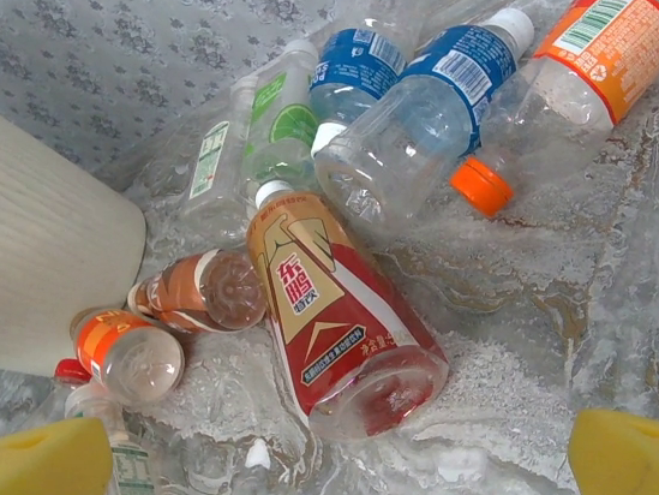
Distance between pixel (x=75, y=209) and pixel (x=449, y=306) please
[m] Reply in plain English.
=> Straight-line distance, pixel (x=75, y=209) to pixel (x=449, y=306): 0.376 m.
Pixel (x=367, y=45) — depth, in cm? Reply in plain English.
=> The depth of pixel (x=367, y=45) is 31.6 cm.
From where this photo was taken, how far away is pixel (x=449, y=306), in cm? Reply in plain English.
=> The depth of pixel (x=449, y=306) is 25.5 cm.
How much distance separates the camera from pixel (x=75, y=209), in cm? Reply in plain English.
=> The estimated depth of pixel (x=75, y=209) from the camera is 45.4 cm.
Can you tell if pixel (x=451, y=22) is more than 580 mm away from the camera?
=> No.
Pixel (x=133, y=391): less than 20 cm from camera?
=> No.
